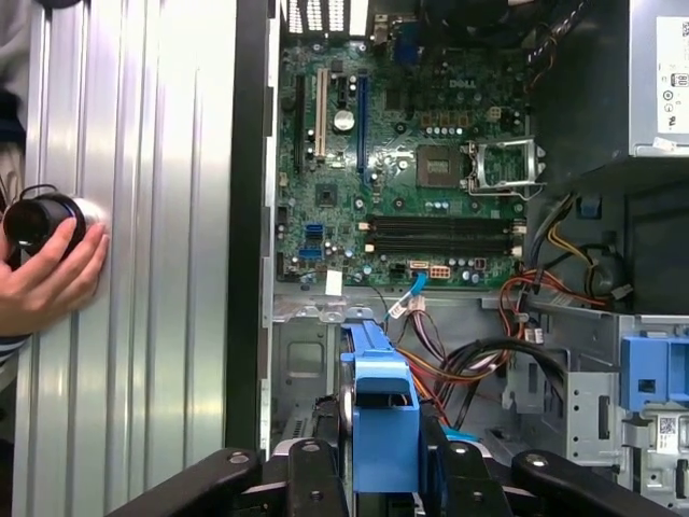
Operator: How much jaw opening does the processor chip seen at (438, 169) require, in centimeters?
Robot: Approximately 4.2cm
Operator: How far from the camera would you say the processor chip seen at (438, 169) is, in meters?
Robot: Approximately 0.418m
